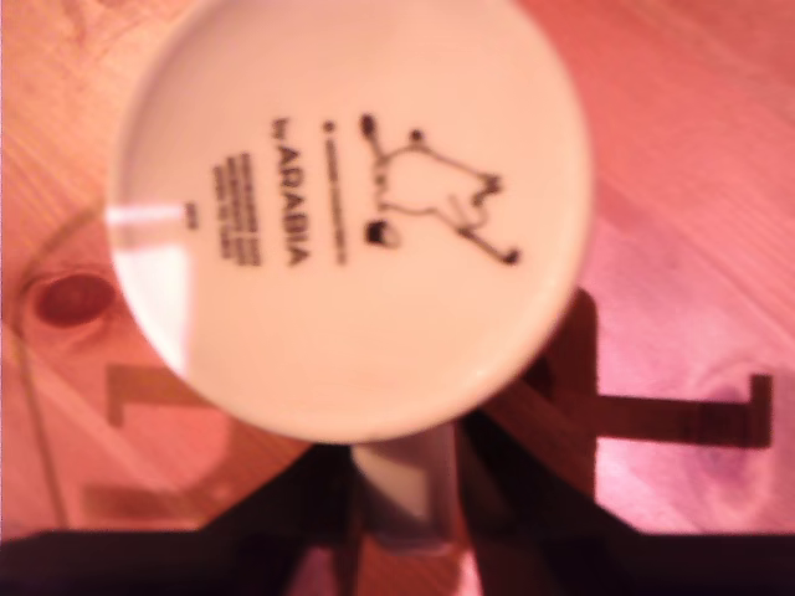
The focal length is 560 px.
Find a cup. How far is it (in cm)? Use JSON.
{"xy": [349, 217], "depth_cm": 8.2}
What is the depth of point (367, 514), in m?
0.11
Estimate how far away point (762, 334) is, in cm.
14.7
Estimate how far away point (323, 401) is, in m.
0.08
